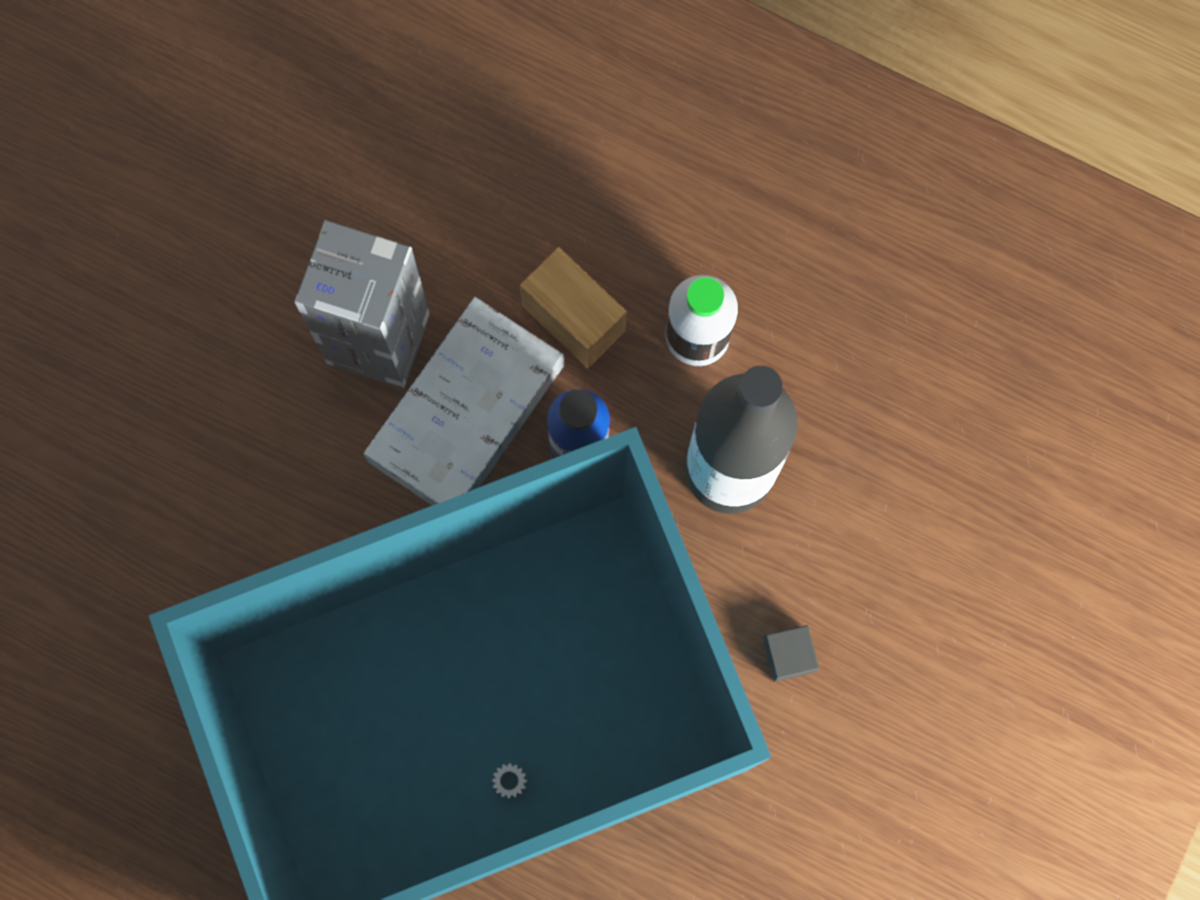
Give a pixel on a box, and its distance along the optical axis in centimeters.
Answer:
(465, 406), 164.2 centimeters

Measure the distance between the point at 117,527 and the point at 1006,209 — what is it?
32.04 inches

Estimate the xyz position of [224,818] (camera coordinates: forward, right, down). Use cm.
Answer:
(139.4, -26.6, 26.1)

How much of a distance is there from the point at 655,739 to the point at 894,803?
0.666 ft

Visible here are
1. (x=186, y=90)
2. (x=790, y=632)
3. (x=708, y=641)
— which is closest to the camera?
(x=708, y=641)

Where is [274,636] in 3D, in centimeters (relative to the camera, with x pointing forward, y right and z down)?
(163.8, -27.1, 15.5)

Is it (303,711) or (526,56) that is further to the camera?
(526,56)

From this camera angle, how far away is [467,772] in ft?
5.303

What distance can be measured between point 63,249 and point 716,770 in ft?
2.446

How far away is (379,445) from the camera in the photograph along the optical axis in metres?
1.635

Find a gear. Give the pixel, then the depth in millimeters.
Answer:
(502, 773), 1600 millimeters

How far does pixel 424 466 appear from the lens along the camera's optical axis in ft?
5.352

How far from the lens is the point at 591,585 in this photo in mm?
1649

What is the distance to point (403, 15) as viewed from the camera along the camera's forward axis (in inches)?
69.12

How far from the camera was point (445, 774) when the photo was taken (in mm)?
1616

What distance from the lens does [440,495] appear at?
1.626m

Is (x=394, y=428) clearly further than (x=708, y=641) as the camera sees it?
Yes

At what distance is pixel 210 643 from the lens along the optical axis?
1568mm

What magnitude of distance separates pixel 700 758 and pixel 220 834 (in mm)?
398
